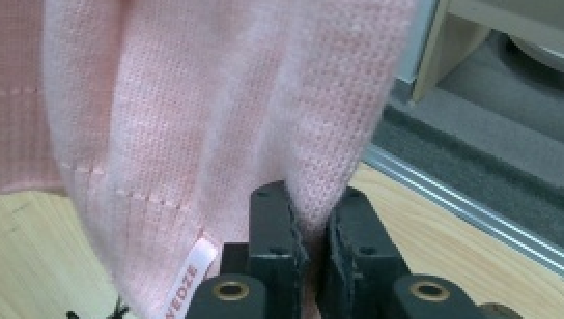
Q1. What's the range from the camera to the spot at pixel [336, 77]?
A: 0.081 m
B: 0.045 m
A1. A

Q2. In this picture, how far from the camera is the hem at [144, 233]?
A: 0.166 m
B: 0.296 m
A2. A

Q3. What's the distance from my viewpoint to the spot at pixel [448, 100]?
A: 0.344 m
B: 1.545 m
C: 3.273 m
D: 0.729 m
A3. B

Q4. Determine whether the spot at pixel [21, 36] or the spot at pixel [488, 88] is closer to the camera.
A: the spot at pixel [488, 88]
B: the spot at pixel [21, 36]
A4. B

